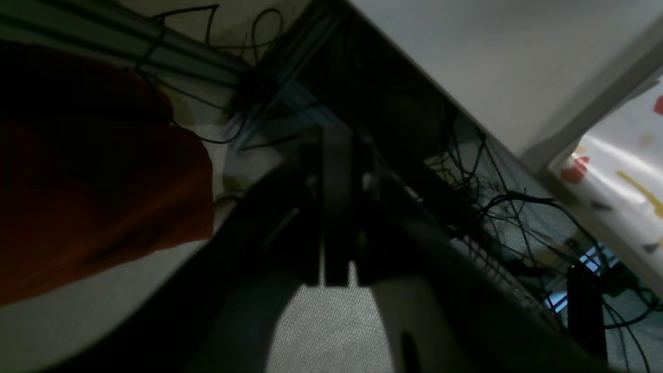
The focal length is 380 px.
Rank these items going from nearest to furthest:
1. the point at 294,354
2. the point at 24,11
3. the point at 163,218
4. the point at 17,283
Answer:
the point at 24,11, the point at 17,283, the point at 163,218, the point at 294,354

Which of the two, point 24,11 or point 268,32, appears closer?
point 24,11

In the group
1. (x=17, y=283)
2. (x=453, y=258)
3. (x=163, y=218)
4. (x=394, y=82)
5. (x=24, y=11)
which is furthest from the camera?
(x=394, y=82)

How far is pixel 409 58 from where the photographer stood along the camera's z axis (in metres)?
0.205

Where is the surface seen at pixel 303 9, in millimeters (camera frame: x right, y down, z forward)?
(-71, -450, 933)

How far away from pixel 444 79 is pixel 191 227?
59.7 cm

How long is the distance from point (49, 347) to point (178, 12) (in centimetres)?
118.3

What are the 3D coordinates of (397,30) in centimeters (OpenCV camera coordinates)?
(3.6, -8.6, 20.2)

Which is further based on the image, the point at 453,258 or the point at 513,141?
the point at 513,141

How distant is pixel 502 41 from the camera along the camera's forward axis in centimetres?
19.3

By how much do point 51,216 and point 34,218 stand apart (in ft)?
0.054

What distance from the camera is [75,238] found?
43.2 cm

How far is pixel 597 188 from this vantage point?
175 mm

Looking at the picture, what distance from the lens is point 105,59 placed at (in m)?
0.411

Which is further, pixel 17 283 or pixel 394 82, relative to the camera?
pixel 394 82

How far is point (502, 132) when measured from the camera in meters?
0.198

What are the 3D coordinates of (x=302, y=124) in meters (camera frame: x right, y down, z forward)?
(-0.073, -0.160, 0.955)

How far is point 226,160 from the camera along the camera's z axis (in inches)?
39.66

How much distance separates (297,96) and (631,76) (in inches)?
32.16

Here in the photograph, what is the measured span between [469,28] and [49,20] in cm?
35.5

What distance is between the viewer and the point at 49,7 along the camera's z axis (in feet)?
1.044

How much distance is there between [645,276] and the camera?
7.32 inches

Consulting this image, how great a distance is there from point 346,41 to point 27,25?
2.285 ft
